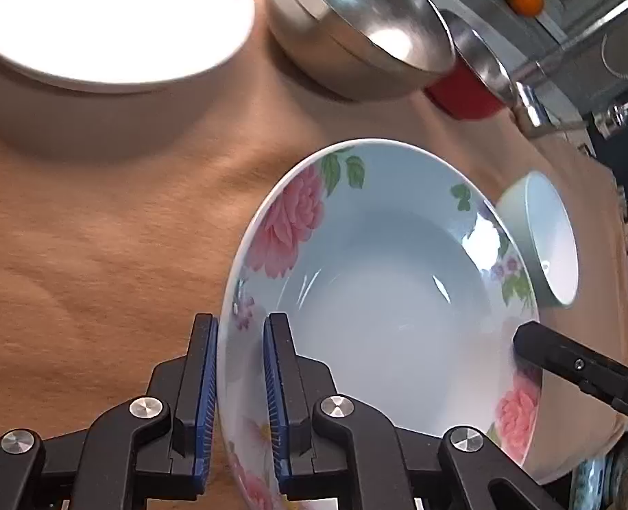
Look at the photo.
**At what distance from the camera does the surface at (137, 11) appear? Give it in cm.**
20.4 centimetres

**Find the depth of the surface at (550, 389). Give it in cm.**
35.8 centimetres

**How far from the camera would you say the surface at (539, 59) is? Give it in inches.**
16.6 inches

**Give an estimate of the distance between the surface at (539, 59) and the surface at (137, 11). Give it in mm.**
453 millimetres

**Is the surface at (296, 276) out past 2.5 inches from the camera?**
Yes

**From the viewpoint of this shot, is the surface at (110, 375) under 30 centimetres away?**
Yes

